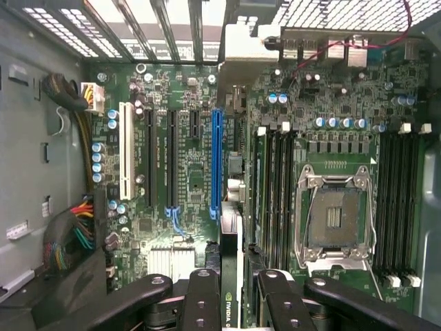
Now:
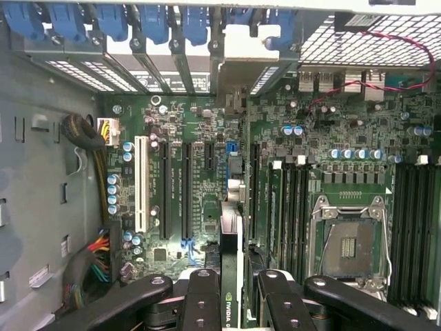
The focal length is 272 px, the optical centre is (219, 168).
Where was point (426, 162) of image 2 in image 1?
[409, 130]
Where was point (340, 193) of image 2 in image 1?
[326, 162]
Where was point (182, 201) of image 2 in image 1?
[167, 170]
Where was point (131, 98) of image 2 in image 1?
[117, 66]
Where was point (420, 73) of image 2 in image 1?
[403, 41]
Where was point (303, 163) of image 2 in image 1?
[288, 129]
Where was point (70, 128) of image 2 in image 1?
[51, 85]
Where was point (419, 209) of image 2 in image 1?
[403, 179]
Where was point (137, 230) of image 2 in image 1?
[122, 198]
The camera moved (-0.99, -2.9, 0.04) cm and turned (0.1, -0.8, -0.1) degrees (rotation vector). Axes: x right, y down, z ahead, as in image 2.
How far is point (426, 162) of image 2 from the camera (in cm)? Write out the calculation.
Same point in image 1: (409, 130)
Lens distortion: small
With the camera's turn undone = (409, 130) rotated by (-0.1, 0.8, 0.1) degrees = (415, 130)
Shift in y = 130 - 162 = -32 px
Pixels from centre = 130 - 168 = -38 px
Depth = (focal length × move down - pixels from centre × move ahead) / shift = (272 × (-2.9) - (-38) × 0.04) / (-32) = (-788.8 - (-1.52)) / (-32) = -787.28 / (-32) = 24.6 cm
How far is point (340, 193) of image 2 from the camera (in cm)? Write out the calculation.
Same point in image 1: (326, 162)
Lens distortion: small
With the camera's turn undone = (326, 162) rotated by (-0.1, 0.8, 0.1) degrees = (330, 163)
Shift in y = 163 - 193 = -30 px
Pixels from centre = 163 - 168 = -5 px
Depth = (focal length × move down - pixels from centre × move ahead) / shift = (272 × (-2.9) - (-5) × 0.04) / (-30) = (-788.8 - (-0.2)) / (-30) = -788.6 / (-30) = 26.3 cm
